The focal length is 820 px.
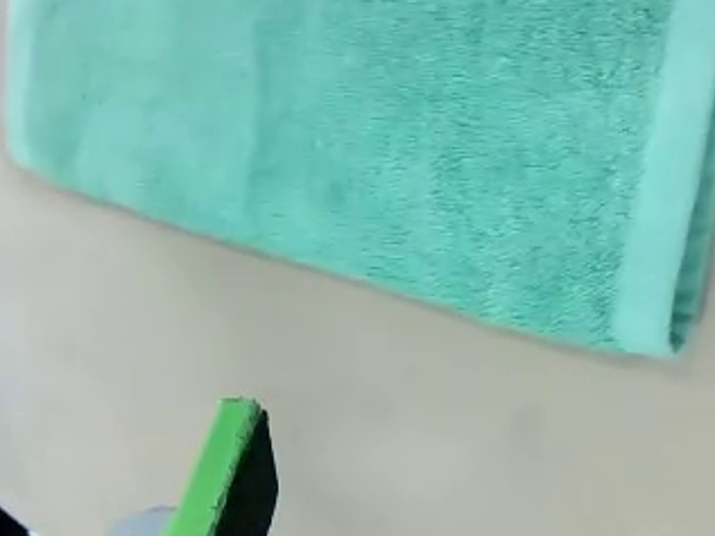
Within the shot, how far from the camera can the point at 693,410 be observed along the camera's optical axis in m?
0.266

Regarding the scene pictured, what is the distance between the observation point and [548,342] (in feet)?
0.959

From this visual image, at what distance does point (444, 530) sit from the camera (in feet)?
1.147

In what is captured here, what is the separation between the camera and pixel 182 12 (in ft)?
1.134

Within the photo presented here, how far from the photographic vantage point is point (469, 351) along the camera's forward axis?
1.024 feet

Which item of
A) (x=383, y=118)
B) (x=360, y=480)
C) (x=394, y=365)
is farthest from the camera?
(x=360, y=480)

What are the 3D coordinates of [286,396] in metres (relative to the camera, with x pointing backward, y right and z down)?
(-0.379, -0.034, 0.060)

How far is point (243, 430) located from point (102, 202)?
318 millimetres

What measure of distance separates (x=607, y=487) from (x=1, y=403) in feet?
1.473

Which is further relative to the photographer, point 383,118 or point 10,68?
point 10,68

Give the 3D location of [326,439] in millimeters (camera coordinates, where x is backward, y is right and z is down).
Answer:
(-373, -15, 79)

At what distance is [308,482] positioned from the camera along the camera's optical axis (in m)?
0.390

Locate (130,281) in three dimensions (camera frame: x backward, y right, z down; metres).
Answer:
(-0.423, -0.120, 0.008)

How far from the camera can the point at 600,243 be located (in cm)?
26.2

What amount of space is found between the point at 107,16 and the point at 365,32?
15.0 cm

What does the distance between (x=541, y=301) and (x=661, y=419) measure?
0.061 m

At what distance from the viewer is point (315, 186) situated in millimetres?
329

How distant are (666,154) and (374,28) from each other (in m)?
0.116

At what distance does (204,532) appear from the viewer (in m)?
0.108

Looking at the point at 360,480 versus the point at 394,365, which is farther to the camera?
the point at 360,480

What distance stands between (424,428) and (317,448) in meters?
0.064

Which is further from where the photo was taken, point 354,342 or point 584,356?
point 354,342

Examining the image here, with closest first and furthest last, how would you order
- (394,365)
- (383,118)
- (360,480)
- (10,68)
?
(383,118) → (394,365) → (360,480) → (10,68)
